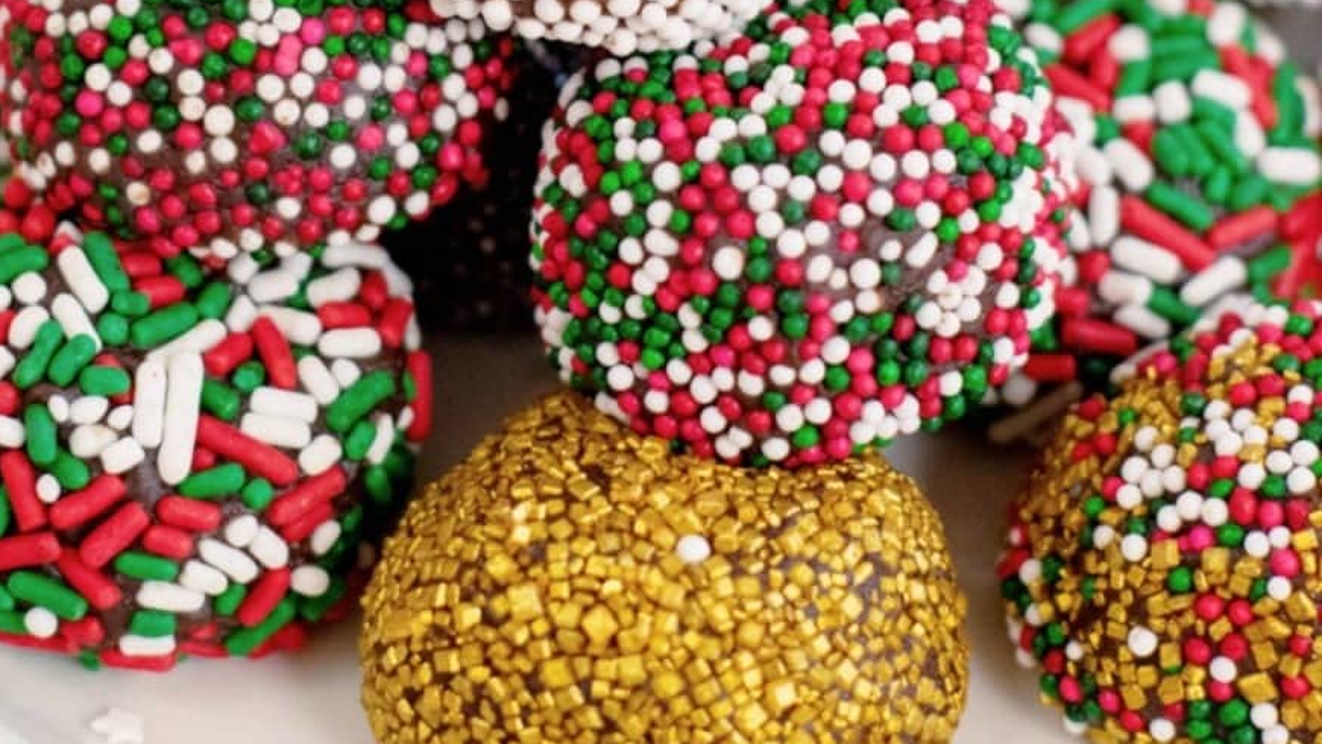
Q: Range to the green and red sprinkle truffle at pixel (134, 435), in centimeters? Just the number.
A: 21.3
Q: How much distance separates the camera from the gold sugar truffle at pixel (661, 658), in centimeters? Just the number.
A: 20.5
